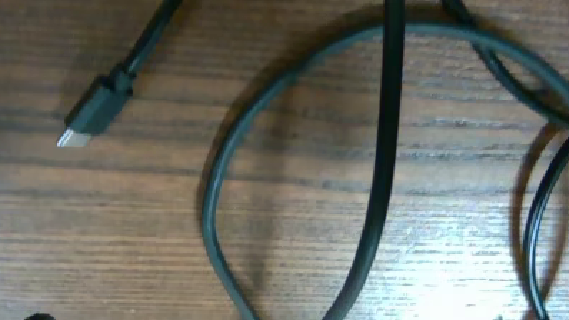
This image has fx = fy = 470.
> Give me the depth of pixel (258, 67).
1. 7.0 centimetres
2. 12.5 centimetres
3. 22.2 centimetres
2
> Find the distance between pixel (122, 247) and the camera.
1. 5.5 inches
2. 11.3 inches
1
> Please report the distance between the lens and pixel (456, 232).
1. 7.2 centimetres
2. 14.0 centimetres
2
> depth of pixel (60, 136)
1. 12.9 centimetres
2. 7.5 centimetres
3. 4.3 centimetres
1
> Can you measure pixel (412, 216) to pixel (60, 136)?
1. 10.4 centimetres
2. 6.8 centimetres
1
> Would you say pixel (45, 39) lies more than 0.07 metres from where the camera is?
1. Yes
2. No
1
